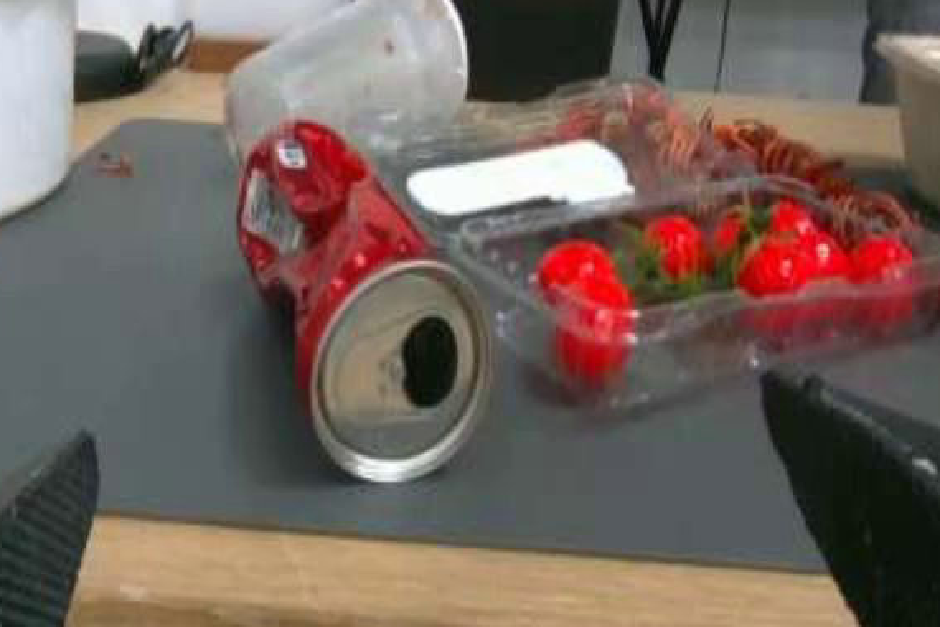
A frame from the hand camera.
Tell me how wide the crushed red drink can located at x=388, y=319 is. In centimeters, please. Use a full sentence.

Width-wise, the crushed red drink can located at x=388, y=319 comes in at 4.4 cm.

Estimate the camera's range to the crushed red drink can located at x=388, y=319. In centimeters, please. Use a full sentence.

The distance between the lens and the crushed red drink can located at x=388, y=319 is 22.1 cm.

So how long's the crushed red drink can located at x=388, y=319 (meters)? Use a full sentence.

The real-world length of the crushed red drink can located at x=388, y=319 comes to approximately 0.133 m.

